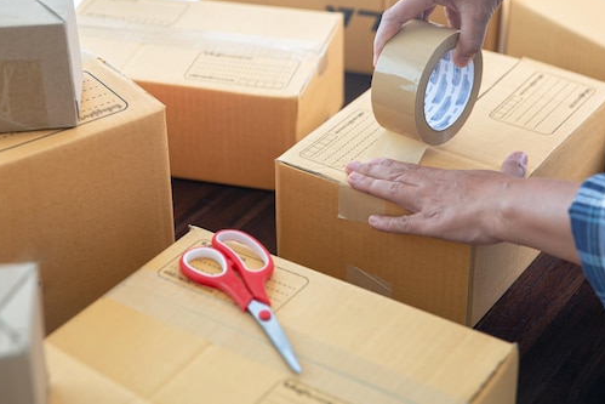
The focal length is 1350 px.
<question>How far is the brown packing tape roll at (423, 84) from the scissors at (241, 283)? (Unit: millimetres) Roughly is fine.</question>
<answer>266</answer>
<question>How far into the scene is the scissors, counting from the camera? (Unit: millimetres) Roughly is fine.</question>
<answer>1137</answer>
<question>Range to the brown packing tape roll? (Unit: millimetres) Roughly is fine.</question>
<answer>1253</answer>
